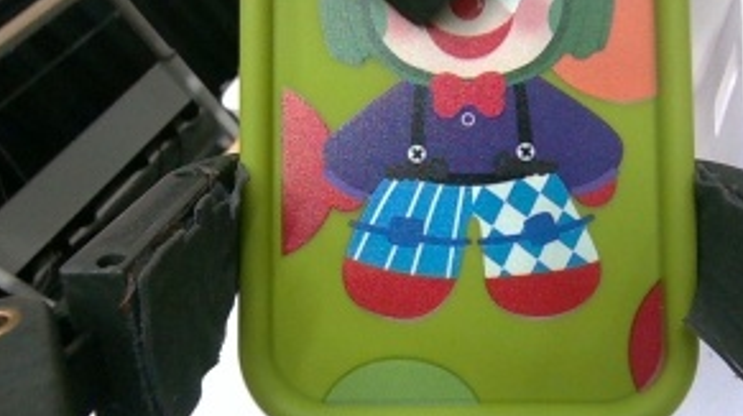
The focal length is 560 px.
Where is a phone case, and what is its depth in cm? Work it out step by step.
Pixel: (465, 284)
Edges: (243, 151), (690, 151)
Span in pixels = 690 - 243 = 447 px
Actual span ~ 6.9 cm
Depth = focal length * actual span / span in pixels = 560 * 6.9 / 447 = 8.6 cm
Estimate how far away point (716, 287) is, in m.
0.077
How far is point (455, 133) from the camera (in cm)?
8.7
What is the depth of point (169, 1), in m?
2.093
